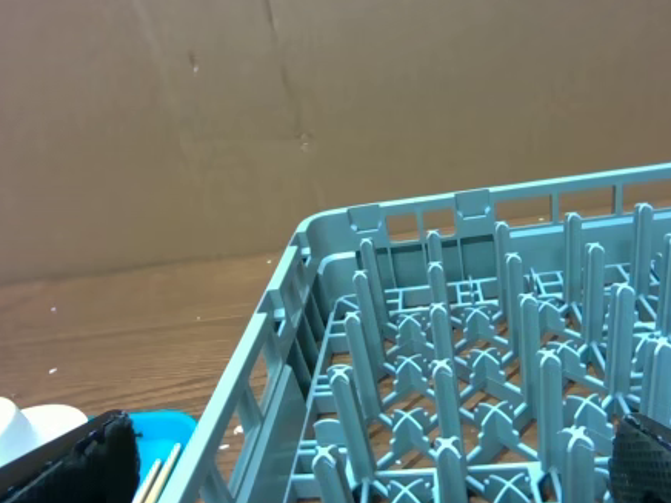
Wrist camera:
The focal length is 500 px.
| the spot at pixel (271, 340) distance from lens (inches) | 12.7 |
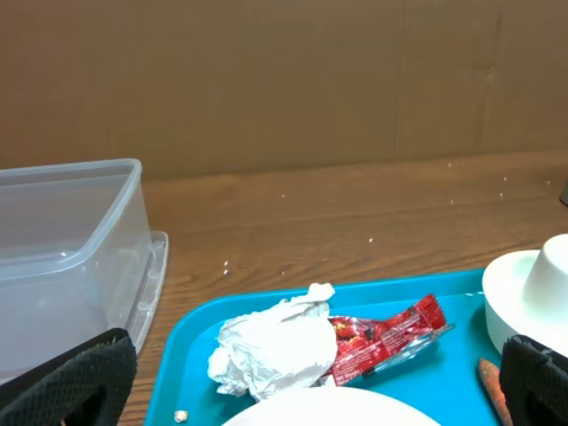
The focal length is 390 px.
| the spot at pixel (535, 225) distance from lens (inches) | 16.7 |
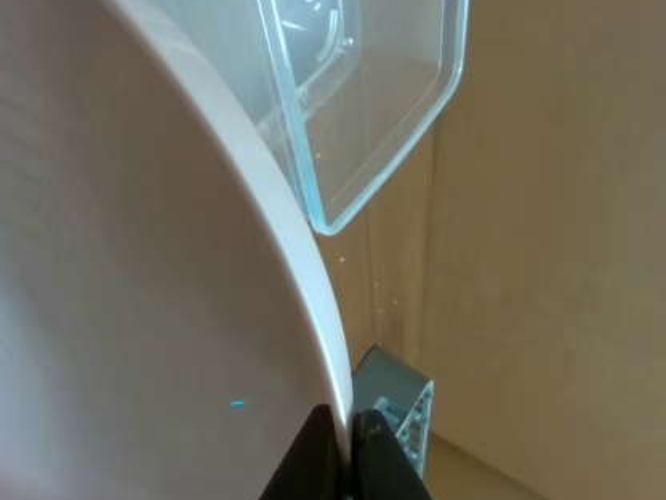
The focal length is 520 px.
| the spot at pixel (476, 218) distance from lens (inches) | 29.1 |
